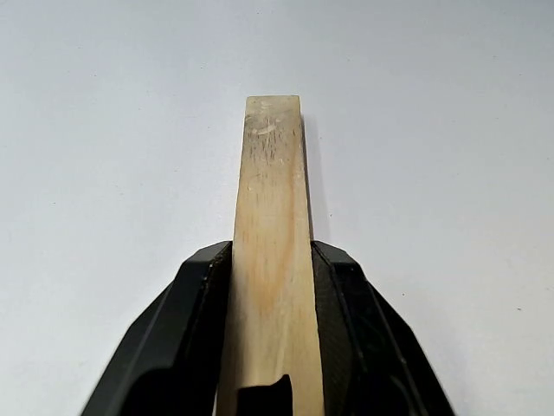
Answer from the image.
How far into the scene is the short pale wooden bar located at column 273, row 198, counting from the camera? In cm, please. ~10.5 centimetres
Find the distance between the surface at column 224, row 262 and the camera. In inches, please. ~3.4 inches
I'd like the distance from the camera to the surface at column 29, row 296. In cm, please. ~9.7 centimetres
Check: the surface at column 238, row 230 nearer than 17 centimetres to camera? Yes
